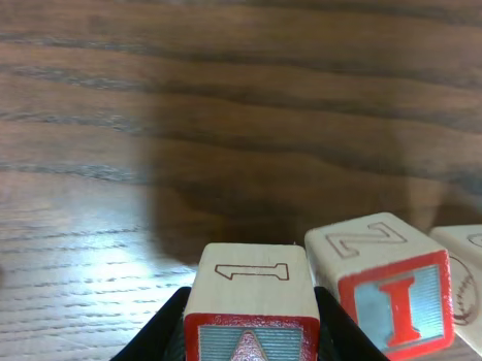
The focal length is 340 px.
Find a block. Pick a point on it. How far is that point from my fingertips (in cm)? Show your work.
Where the fingertips would meet: at (244, 304), depth ≈ 9.5 cm
Block: at (251, 314), depth ≈ 7.1 cm
Forward = object depth - fingertip depth = 7.1 - 9.5 = -2.4 cm
Right of the fingertips ≈ 0.2 cm
Down from the fingertips ≈ -0.7 cm
Straight-line distance = √(forward² + right² + down²) = √((-2.4)² + 0.2² + (-0.7)²) = 2.5 cm
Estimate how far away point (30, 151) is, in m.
0.096
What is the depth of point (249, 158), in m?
0.102
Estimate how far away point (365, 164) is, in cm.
10.7
